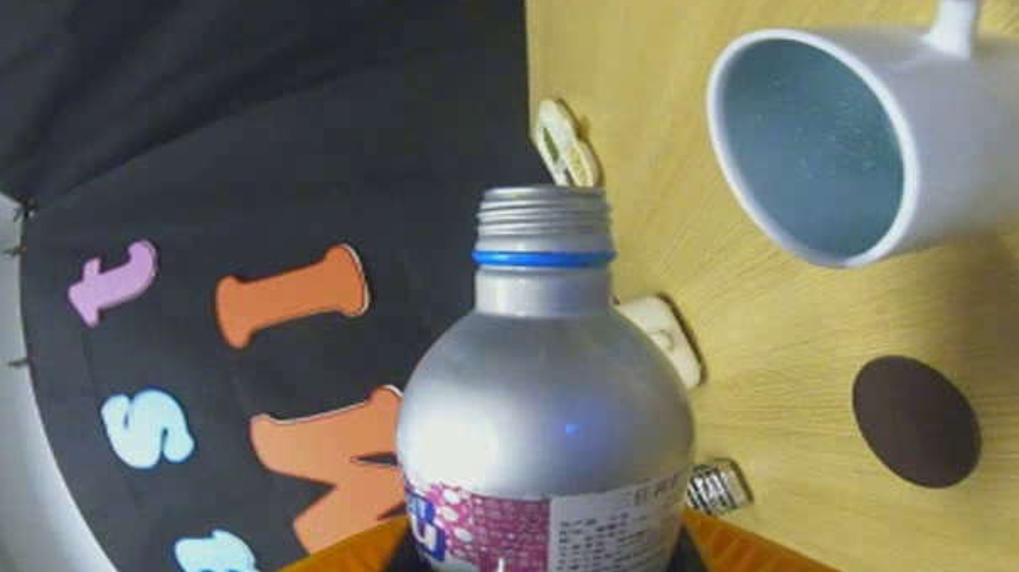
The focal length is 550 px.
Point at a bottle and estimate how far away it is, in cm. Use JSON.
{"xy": [546, 409], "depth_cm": 9.3}
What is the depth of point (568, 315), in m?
0.102
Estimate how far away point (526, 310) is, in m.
0.102
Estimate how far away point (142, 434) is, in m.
0.691
